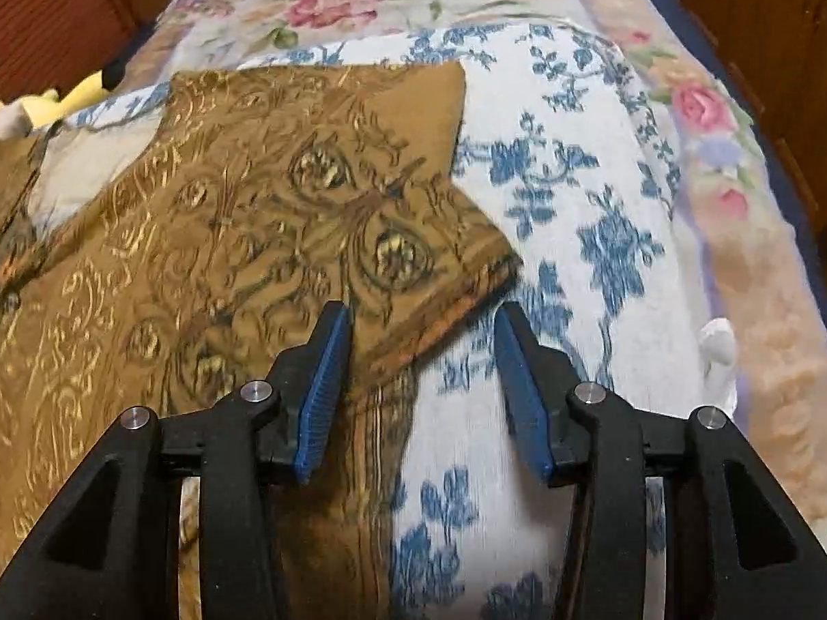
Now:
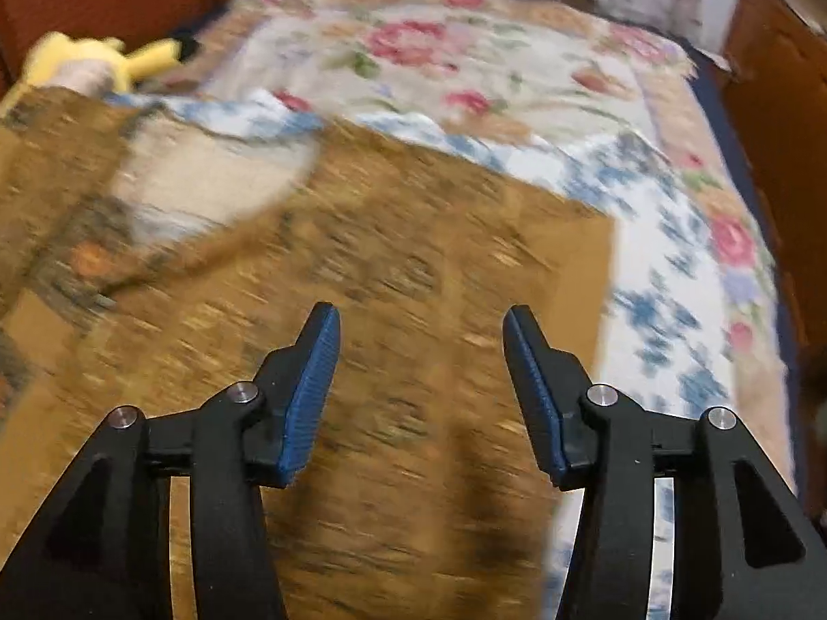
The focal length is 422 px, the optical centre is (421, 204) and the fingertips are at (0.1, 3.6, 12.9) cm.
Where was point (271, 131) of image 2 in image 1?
[138, 107]
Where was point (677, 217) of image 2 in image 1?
[557, 55]
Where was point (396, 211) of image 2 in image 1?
[231, 134]
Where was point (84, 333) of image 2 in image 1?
out of view
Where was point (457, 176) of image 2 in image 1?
[286, 82]
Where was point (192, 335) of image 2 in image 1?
[64, 302]
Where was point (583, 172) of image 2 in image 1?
[431, 39]
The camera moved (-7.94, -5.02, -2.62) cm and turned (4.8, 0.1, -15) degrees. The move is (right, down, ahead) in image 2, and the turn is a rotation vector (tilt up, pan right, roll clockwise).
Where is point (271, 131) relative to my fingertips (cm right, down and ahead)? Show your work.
In image 1: (138, 107)
Lens distortion: too large to triangulate
Depth ≈ 29.1 cm
Right of the camera ≈ -11.0 cm
Down from the camera ≈ -5.4 cm
From the fingertips = (right, down, depth) − fingertips = (-11.0, -5.4, 29.1) − (0.1, 3.6, 12.9) = (-11.1, -9.0, 16.2) cm
Would closing now pinch that exact spot? no
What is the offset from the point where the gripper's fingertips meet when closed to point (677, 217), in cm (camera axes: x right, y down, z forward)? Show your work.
In image 1: (557, 55)
Lens distortion: too large to triangulate
Depth ≈ 23.9 cm
Right of the camera ≈ 16.7 cm
Down from the camera ≈ 0.9 cm
From the fingertips = (right, down, depth) − fingertips = (16.7, 0.9, 23.9) − (0.1, 3.6, 12.9) = (16.6, -2.7, 11.0) cm
Would closing now pinch that exact spot? no
